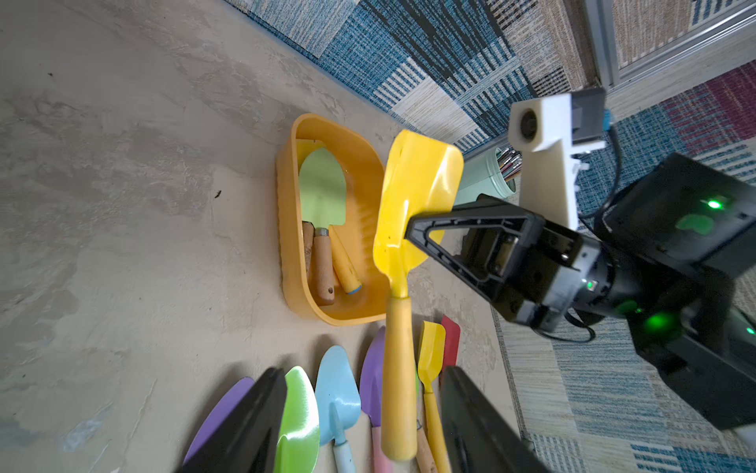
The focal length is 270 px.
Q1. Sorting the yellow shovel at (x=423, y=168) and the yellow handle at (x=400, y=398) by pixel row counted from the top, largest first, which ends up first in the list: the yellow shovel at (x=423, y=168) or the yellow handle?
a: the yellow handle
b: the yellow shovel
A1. a

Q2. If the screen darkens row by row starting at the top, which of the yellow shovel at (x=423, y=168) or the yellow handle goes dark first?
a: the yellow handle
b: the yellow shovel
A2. b

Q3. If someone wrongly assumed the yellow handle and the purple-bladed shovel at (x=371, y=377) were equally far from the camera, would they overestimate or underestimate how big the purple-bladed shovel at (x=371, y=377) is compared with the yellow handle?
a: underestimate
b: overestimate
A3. a

